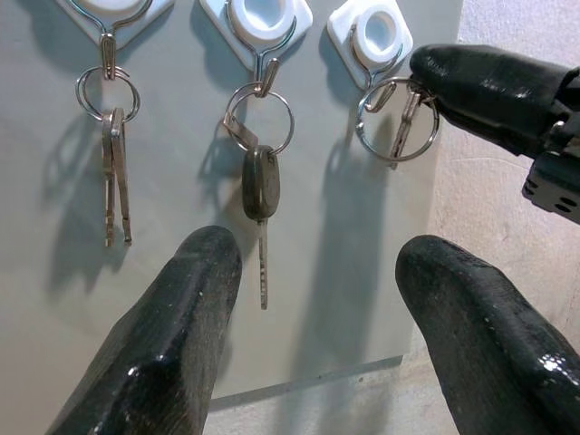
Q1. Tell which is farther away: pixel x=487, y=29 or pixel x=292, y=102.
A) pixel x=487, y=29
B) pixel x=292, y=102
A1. A

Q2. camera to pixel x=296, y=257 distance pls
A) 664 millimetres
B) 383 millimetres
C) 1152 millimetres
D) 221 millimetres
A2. D

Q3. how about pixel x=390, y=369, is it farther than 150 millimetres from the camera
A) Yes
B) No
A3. A

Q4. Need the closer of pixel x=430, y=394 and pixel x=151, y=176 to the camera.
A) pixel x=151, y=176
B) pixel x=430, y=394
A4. A

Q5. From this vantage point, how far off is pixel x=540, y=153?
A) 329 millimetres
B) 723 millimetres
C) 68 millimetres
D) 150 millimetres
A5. D

